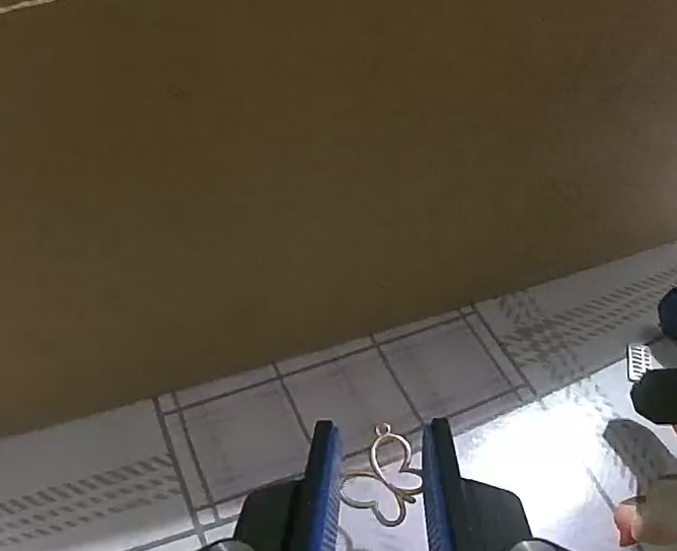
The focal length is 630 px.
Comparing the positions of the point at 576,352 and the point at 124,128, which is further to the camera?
the point at 576,352

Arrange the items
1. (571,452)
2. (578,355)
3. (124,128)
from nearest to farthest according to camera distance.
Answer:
1. (124,128)
2. (571,452)
3. (578,355)

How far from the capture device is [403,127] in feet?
0.403

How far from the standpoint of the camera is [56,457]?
0.148 m

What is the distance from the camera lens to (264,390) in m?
0.167

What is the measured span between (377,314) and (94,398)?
8.1 centimetres

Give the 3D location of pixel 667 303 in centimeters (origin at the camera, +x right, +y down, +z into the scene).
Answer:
(10.4, 0.9, 17.7)

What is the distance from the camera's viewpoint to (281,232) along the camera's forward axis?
5.26 inches

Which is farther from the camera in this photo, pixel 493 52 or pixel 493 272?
pixel 493 272

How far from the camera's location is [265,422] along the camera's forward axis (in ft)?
0.527

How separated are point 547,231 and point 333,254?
0.228 feet

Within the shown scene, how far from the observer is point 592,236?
18.8cm

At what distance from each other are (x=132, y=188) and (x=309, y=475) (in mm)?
60

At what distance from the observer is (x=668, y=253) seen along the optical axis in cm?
21.4

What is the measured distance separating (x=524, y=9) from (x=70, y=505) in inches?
6.04

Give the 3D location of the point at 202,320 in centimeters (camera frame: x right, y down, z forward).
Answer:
(-3.3, 1.0, 14.6)

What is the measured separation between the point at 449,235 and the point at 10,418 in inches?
4.94

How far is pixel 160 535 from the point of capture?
0.137 metres

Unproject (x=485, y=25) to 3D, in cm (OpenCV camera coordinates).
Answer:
(2.7, -4.7, 10.9)

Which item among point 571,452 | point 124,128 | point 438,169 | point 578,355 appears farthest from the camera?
point 578,355

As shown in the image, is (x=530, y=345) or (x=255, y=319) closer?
(x=255, y=319)

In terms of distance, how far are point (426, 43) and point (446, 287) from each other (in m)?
0.085

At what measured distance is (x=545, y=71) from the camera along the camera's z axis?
4.88 inches
